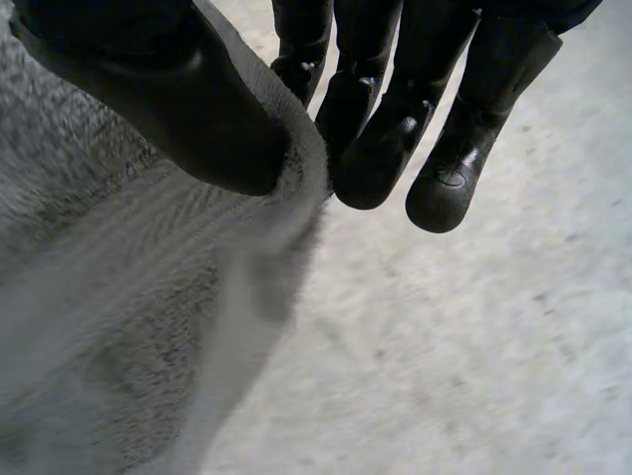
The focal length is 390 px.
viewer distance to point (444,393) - 512 mm
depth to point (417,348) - 523 mm
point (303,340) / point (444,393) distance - 197 mm
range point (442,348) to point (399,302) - 83 mm
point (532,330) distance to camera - 564 mm
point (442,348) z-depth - 530 mm
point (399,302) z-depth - 538 mm
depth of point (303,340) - 498 mm
